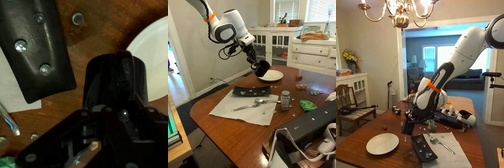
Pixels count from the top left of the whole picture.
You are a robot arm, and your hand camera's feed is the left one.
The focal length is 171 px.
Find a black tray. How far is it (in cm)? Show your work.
Location: (31, 58)
Opposite edges: (2, 51), (63, 32)
Size in pixels = sqrt((63 - 2)**2 + (51 - 32)**2) = 64 px
Real size ~ 9.9 cm
Distance = focal length * real size / size in pixels = 171 * 9.9 / 64 = 26.5 cm
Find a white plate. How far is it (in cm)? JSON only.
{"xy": [167, 57], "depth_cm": 40.4}
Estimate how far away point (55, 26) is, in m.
0.27
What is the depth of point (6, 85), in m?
0.32
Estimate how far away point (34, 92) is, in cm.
31.6
